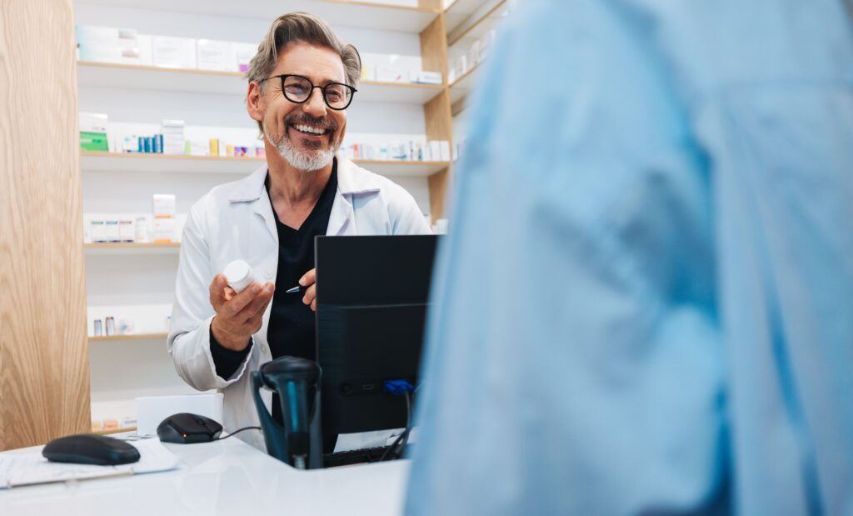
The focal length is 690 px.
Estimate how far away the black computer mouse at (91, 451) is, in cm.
110.3
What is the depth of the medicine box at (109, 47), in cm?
346.3
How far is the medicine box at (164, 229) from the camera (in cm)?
359.0
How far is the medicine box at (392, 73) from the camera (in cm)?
409.4
